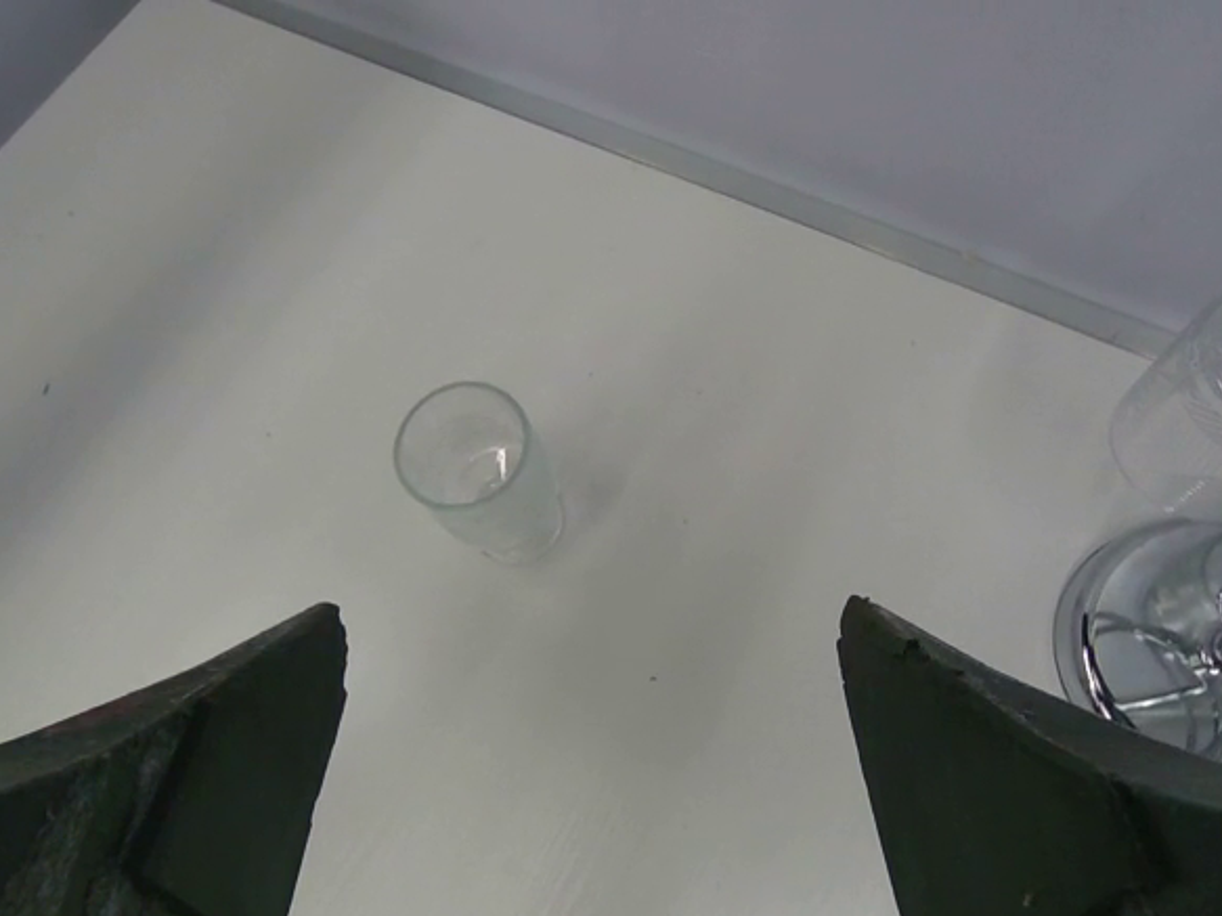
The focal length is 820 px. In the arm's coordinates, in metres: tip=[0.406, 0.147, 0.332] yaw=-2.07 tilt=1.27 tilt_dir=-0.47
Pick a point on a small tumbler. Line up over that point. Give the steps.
Small tumbler: at (470, 460)
Where the gripper would land: (669, 775)
Gap right in the picture ≈ -0.104 m
Gap up in the picture ≈ 0.164 m
Picture right, in the arm's axes = (cos(yaw), sin(yaw)) = (cos(-2.07), sin(-2.07)) = (-0.479, -0.878)
Picture up, in the arm's axes = (-sin(yaw), cos(yaw)) = (0.878, -0.479)
Move = gap right · picture right + gap up · picture up = -0.104 · (-0.479, -0.878) + 0.164 · (0.878, -0.479) = (0.194, 0.013) m
Target = tip + move = (0.406, 0.147) + (0.194, 0.013) = (0.600, 0.160) m
Distance to move = √(0.194² + 0.013²) = 0.194 m
Lined up before the move (within 0.02 m)? 0.194 ≥ 0.02, so no
